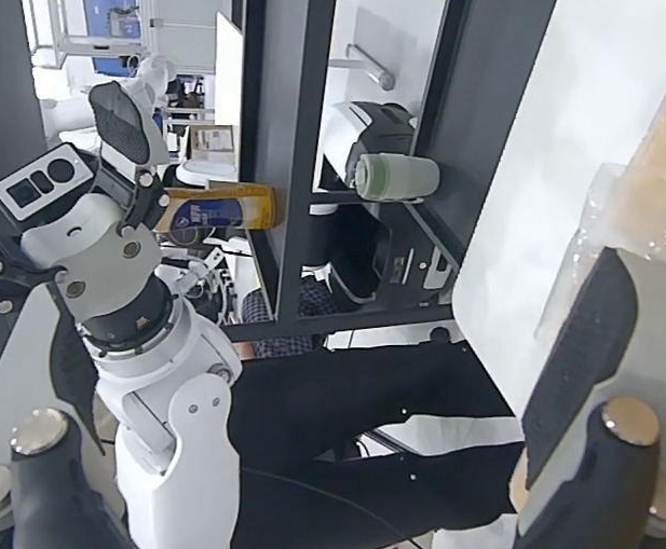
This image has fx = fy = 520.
What depth would a depth sensor at the camera report for the spot at pixel (467, 139)?
A: 77.4 cm
B: 235.0 cm
C: 134.9 cm
D: 44.4 cm
A
If I'm looking through this camera, how far away is the spot at pixel (334, 457)?
A: 90.4 cm
B: 148.8 cm
A
What distance separates the spot at pixel (144, 410) from the camera?
A: 16.7 cm
B: 39.2 cm
C: 25.6 cm
B
Please report the distance between the lens and the spot at pixel (580, 350).
A: 2.4 cm
B: 8.6 cm
C: 4.6 cm
D: 1.3 cm
B
